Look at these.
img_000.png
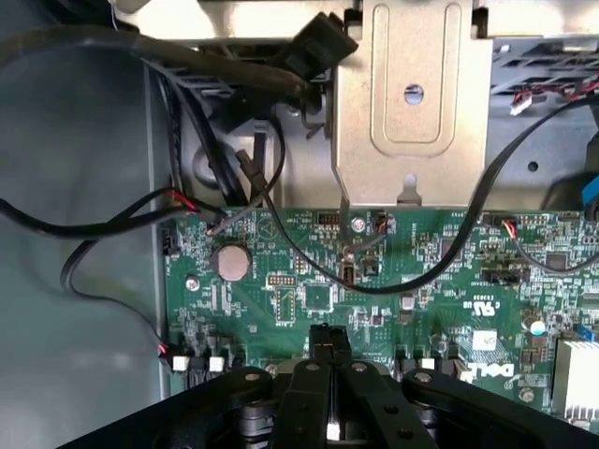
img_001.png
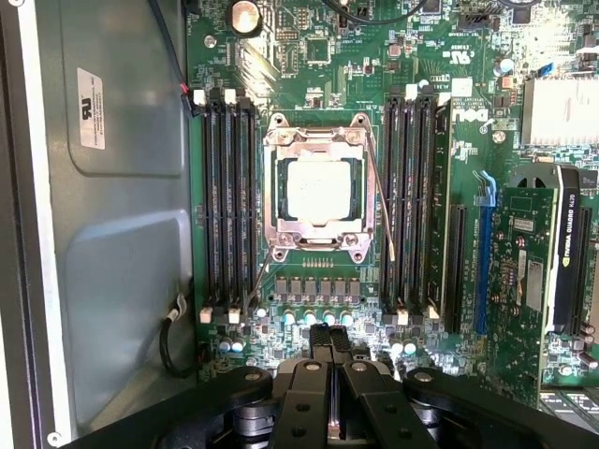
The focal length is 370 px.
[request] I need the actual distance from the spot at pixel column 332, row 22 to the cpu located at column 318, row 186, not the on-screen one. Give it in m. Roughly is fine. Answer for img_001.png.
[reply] 0.11 m
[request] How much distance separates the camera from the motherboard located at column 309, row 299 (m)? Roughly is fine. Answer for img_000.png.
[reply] 0.21 m
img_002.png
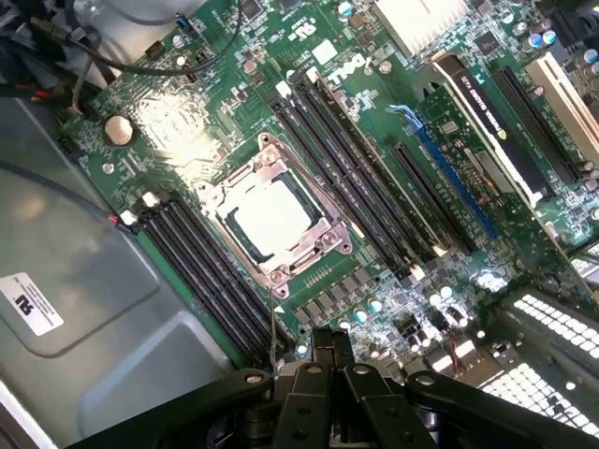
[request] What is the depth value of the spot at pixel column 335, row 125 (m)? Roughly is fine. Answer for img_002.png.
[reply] 0.25 m
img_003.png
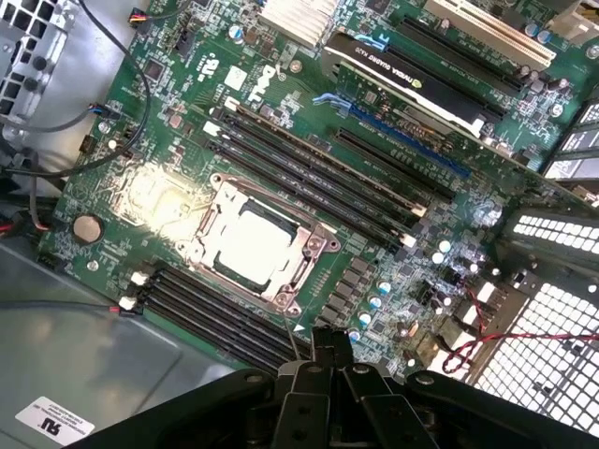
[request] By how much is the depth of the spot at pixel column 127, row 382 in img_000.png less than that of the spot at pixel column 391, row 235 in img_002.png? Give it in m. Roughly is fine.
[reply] 0.08 m
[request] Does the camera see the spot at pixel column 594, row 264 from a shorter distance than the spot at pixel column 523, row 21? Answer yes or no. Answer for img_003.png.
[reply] yes
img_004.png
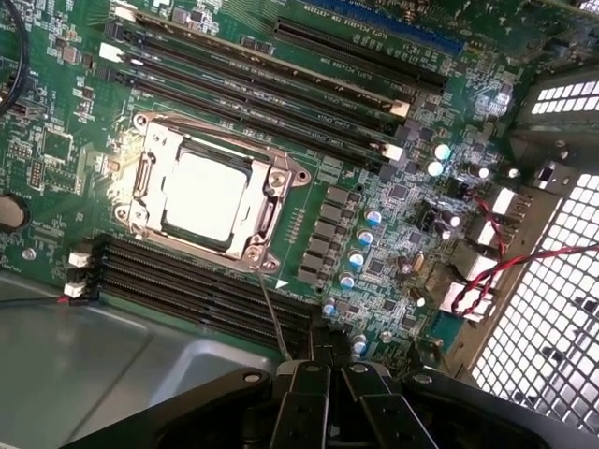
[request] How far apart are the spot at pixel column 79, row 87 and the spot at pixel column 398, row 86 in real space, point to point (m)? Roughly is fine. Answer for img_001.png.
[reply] 0.17 m
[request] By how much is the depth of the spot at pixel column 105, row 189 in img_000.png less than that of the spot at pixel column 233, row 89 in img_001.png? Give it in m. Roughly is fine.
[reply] 0.09 m
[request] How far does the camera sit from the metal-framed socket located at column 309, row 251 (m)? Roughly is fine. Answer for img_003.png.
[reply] 0.26 m
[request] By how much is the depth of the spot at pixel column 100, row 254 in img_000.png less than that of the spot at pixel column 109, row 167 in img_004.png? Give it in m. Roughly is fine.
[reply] 0.06 m
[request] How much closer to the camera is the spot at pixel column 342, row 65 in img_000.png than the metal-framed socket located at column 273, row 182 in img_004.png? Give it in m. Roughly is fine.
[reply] 0.09 m
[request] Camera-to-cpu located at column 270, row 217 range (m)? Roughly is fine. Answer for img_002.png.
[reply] 0.25 m
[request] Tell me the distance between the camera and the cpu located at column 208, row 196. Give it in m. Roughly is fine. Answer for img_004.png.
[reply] 0.21 m
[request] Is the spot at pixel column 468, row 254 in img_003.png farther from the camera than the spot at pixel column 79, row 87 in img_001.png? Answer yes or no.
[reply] yes
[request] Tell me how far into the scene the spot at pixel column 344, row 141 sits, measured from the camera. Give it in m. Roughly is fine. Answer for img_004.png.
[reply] 0.20 m
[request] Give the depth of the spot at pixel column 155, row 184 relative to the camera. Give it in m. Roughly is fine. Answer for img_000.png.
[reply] 0.20 m
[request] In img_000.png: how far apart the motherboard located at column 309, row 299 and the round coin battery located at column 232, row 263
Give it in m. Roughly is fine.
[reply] 0.05 m
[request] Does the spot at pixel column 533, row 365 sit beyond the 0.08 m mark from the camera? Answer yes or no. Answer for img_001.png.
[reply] yes
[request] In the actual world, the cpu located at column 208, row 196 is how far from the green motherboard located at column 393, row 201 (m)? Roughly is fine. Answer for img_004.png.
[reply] 0.10 m
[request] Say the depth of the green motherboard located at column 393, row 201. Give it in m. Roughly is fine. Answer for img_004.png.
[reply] 0.21 m
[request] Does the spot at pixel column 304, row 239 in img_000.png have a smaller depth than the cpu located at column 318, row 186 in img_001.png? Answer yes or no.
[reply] yes
